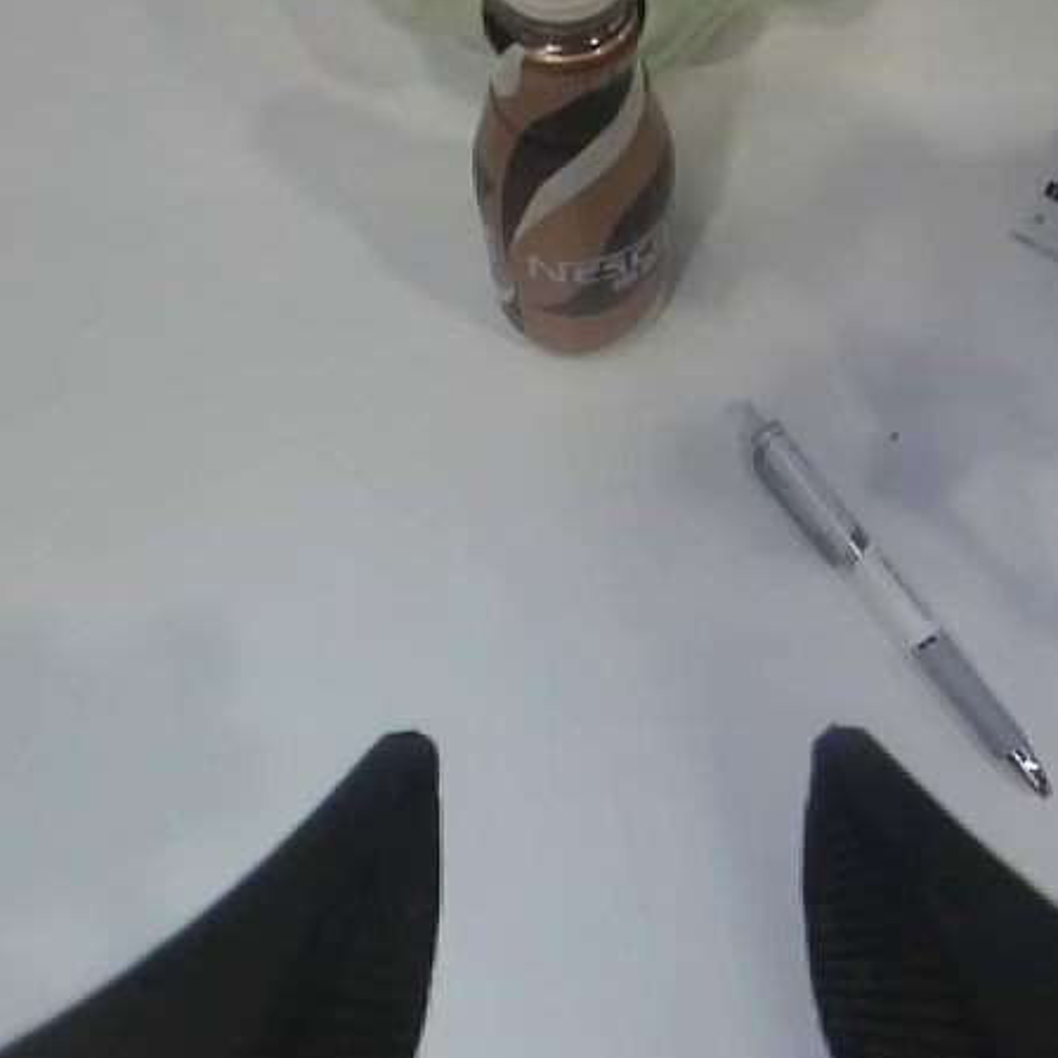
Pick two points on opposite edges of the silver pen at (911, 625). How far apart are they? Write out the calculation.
Physical span ≈ 15.0 cm
Opposite edges: (737, 410), (1048, 794)
Span in pixels = √((1048 − 737)² + (794 − 410)²) = 494 px
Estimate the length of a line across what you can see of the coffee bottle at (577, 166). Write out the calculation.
Physical span ≈ 5.4 cm
Opposite edges: (473, 166), (674, 166)
Span in pixels = 674 − 473 = 201 px
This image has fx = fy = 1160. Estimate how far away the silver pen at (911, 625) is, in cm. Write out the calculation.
Distance = focal length × physical span / span in pixels = 1160 × 15.0 / 494 = 35.2 cm
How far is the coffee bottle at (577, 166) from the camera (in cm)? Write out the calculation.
Distance = focal length × physical span / span in pixels = 1160 × 5.4 / 201 = 31.2 cm
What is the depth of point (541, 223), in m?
0.311
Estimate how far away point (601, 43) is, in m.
0.260
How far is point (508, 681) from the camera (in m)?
0.356
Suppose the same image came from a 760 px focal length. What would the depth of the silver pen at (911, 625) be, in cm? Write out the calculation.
Distance = focal length × physical span / span in pixels = 760 × 15.0 / 494 = 23.1 cm
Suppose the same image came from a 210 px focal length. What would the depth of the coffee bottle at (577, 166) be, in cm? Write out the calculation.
Distance = focal length × physical span / span in pixels = 210 × 5.4 / 201 = 5.6 cm
